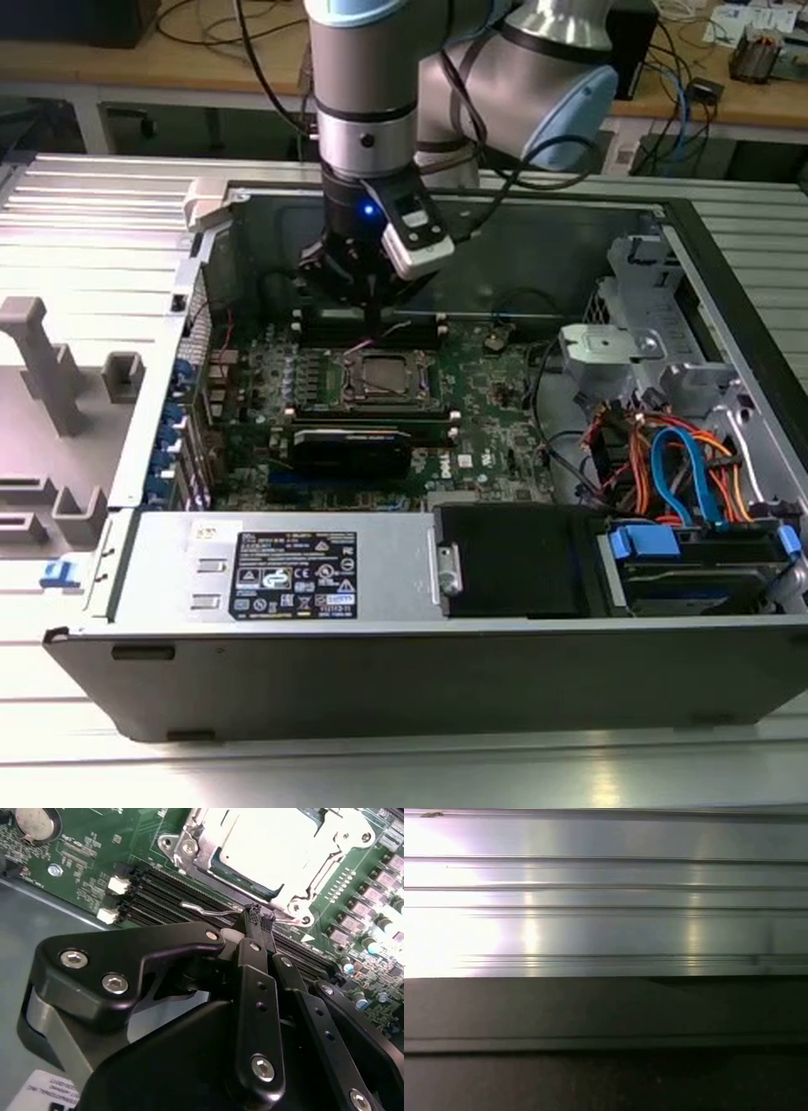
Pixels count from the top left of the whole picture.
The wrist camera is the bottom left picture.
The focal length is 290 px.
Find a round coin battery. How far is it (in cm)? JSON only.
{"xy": [33, 816], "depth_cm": 15.0}
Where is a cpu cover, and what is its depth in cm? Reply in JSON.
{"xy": [194, 823], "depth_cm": 15.0}
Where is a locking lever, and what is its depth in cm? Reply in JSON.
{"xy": [191, 906], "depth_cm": 17.4}
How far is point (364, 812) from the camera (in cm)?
15.0
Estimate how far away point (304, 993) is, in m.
0.105
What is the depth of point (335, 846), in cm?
15.3
